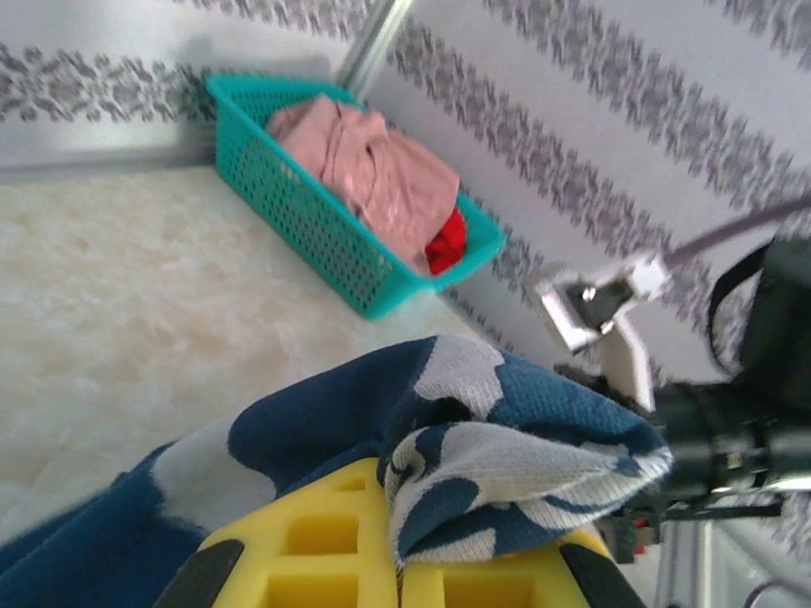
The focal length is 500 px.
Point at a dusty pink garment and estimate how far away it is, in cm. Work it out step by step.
Pixel: (401, 190)
Endpoints: (307, 103), (441, 228)
Apparent size = √((441 − 307)² + (228 − 103)²) = 183 px
True size ≈ 23.8 cm
Distance = focal length × true size ÷ apparent size = 500 × 23.8 ÷ 183 = 65.0 cm
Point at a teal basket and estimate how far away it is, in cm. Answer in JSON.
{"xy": [342, 250], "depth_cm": 53.5}
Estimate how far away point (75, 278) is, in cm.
41.0
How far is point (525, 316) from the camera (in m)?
0.737
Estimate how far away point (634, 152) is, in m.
0.599
